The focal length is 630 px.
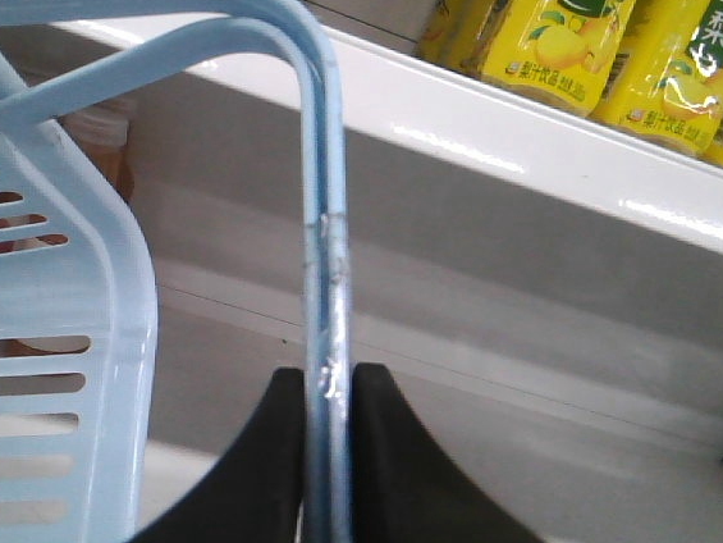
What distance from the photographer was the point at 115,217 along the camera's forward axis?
0.724ft

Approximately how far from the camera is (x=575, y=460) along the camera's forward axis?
2.005 ft

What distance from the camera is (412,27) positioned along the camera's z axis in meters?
0.517

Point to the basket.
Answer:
(42,356)

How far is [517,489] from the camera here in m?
0.536

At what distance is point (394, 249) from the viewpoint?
588mm

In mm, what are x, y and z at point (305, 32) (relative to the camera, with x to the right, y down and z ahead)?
(-10, -44, 115)

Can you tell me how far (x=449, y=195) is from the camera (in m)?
0.566

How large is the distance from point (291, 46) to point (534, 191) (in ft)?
0.554

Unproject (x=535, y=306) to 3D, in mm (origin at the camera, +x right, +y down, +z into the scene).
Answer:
(172, 34, 630)

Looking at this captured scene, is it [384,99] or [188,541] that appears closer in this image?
[188,541]

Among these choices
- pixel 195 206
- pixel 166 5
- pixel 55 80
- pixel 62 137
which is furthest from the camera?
pixel 195 206

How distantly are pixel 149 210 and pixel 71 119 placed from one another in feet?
0.524

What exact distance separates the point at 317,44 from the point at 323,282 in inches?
1.74

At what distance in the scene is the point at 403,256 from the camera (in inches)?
23.33

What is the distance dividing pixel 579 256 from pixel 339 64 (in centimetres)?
41.8

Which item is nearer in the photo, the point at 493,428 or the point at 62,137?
the point at 62,137

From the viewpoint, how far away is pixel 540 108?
0.851ft
